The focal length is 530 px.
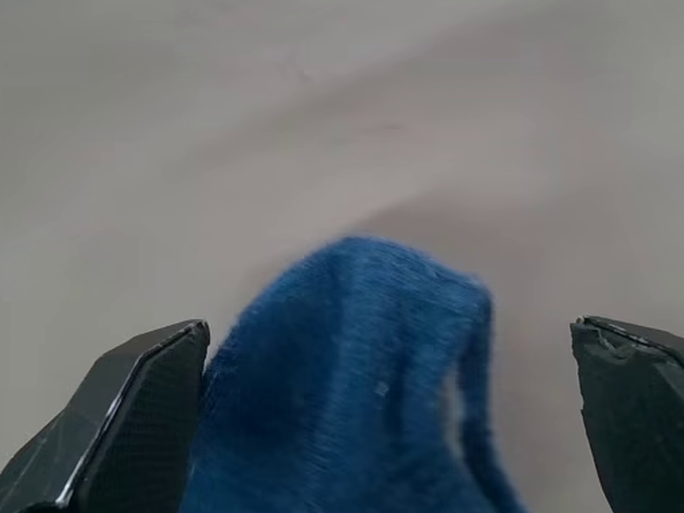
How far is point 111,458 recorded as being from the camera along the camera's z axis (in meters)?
0.062

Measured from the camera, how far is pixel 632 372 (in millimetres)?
79

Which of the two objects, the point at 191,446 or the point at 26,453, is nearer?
the point at 26,453

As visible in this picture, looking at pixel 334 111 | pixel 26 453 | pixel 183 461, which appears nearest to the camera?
pixel 26 453

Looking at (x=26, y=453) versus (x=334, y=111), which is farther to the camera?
(x=334, y=111)

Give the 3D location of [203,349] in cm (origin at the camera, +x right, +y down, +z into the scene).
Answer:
(-2.3, 1.6, 8.9)

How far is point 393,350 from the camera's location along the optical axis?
0.312ft

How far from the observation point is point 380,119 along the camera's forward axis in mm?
143

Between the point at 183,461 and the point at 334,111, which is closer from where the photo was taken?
the point at 183,461

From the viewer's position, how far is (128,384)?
7.0cm

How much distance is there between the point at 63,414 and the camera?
0.215 feet

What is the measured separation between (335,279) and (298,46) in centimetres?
8.0

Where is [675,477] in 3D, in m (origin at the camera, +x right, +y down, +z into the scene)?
(0.043, 0.029, 0.067)

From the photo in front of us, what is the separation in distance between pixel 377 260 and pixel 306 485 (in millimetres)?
42

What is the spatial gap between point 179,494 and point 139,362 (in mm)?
24

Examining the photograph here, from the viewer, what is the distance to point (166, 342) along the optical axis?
8.3 centimetres

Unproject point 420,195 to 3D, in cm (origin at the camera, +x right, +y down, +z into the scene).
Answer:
(2.0, -1.5, 13.5)

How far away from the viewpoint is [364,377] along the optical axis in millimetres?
94

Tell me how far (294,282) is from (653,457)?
6.5 cm

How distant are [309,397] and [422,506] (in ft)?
0.090

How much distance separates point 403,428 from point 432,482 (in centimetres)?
1.1

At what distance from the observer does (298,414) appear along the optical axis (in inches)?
3.78

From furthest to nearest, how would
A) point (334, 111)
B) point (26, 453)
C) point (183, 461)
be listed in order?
1. point (334, 111)
2. point (183, 461)
3. point (26, 453)
